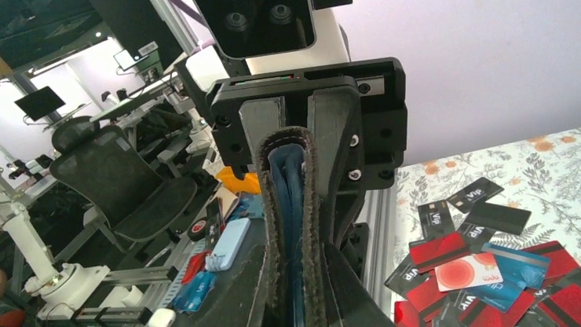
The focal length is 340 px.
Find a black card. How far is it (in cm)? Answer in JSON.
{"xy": [481, 189], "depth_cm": 61.3}
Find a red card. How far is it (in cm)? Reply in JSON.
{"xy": [444, 248], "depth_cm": 54.7}
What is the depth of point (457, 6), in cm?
60.1
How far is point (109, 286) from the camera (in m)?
0.909
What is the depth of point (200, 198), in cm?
221.1
